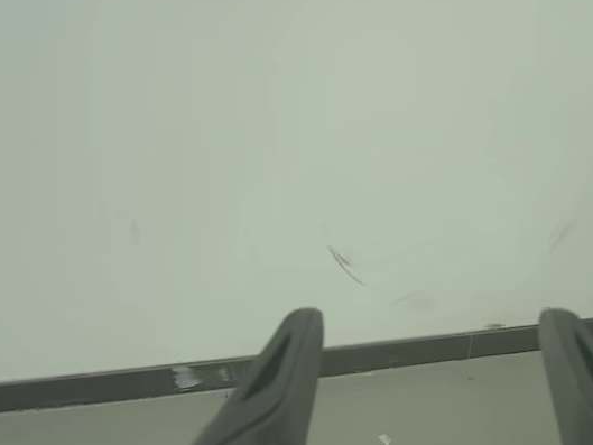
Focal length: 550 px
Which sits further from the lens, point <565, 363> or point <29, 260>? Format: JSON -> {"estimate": "point <29, 260>"}
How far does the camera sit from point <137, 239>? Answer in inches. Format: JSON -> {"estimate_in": 24.2}
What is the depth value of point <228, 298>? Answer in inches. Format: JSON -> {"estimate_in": 25.9}
